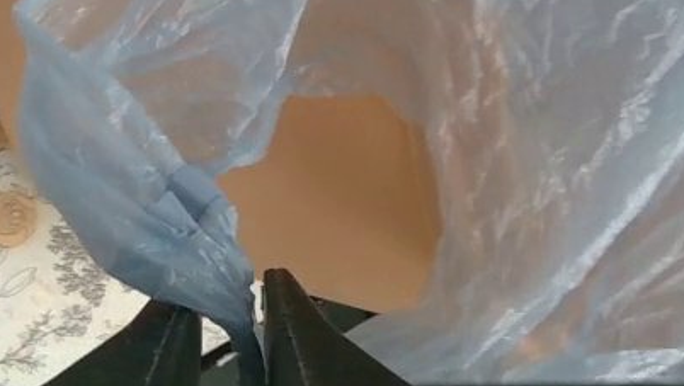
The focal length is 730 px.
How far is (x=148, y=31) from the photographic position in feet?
0.432

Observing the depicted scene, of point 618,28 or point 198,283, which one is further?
point 618,28

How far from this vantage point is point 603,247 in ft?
0.547

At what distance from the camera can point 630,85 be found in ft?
0.536

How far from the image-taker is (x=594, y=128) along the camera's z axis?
16.4 cm

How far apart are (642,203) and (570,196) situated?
1.7 cm

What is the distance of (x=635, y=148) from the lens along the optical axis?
0.164m

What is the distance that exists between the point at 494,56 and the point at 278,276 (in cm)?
6.9

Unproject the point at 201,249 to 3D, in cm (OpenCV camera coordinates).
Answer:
(-2.4, 0.9, 12.2)

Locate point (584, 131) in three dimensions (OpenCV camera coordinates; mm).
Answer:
(51, -13, 164)

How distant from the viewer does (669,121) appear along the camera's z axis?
166 mm

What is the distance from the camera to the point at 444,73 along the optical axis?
167mm

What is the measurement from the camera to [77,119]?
0.117m

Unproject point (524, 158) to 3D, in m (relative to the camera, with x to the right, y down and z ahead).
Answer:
(0.039, -0.007, 0.166)

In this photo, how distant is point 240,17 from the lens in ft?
0.464

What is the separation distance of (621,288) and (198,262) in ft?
0.338

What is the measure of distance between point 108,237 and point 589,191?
102 millimetres

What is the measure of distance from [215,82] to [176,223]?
35mm

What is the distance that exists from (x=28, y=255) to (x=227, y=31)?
0.234 m
